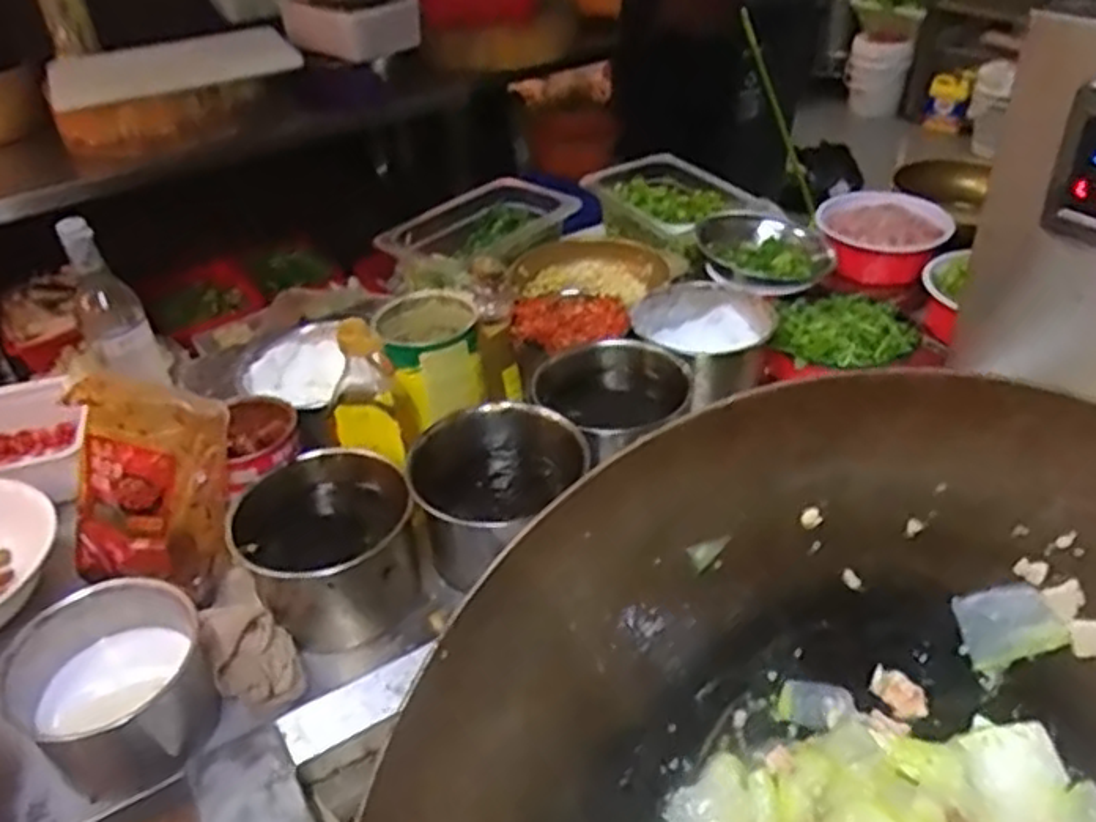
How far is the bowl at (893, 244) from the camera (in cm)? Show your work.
Edge pixels: (814, 223), (955, 224)
Actual size ≈ 18.2 cm
Size in the image = √((955 − 814)² + (224 − 223)²) = 141 px
Focal length ≈ 880 px
Distance from the camera = focal length × actual size ÷ size in the image = 880 × 18.2 ÷ 141 = 113.6 cm
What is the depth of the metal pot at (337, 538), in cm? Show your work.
Edge pixels: (326, 448), (326, 654)
Actual size ≈ 17.9 cm
Size in the image = 654 − 448 = 206 px
Distance from the camera = focal length × actual size ÷ size in the image = 880 × 17.9 ÷ 206 = 76.5 cm
